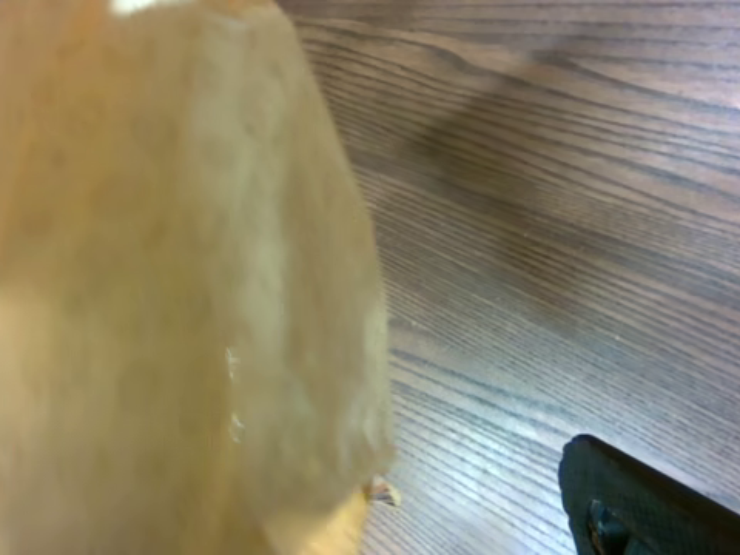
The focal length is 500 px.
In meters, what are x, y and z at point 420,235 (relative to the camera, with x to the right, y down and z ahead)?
(0.029, -0.025, 0.305)

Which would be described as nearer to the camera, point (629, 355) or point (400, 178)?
point (629, 355)

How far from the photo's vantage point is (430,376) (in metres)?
0.314

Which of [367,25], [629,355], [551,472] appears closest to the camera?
[629,355]

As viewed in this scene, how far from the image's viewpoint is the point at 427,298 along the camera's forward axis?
30.8cm

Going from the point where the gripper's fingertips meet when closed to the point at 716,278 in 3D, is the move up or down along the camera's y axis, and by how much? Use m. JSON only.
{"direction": "up", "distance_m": 0.034}

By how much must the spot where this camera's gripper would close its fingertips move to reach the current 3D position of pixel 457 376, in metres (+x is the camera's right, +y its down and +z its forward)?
(0.060, 0.025, 0.209)

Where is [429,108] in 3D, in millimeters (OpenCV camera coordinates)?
(33, -97, 290)

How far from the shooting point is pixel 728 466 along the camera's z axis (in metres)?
0.234

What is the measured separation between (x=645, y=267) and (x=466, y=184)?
0.317 feet

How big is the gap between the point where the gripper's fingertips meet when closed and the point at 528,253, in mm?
203

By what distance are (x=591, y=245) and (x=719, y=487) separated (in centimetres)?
12.0

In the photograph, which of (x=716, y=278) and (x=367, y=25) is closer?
(x=716, y=278)

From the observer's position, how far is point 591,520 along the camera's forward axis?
8.9 centimetres

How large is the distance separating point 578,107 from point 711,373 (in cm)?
13.4

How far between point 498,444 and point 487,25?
22.9 cm

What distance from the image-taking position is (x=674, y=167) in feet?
0.753

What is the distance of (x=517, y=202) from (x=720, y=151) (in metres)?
0.085

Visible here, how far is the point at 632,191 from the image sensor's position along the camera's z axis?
0.240m

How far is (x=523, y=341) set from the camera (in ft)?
0.913

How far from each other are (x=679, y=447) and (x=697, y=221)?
104 millimetres

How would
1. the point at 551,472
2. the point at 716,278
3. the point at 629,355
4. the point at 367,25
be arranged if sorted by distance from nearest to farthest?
the point at 716,278 → the point at 629,355 → the point at 551,472 → the point at 367,25

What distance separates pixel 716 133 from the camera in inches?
8.65

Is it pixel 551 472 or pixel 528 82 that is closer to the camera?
pixel 528 82

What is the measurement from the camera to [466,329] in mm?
296

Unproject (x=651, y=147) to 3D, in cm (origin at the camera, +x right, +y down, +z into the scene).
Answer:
(12.4, -5.8, 23.3)
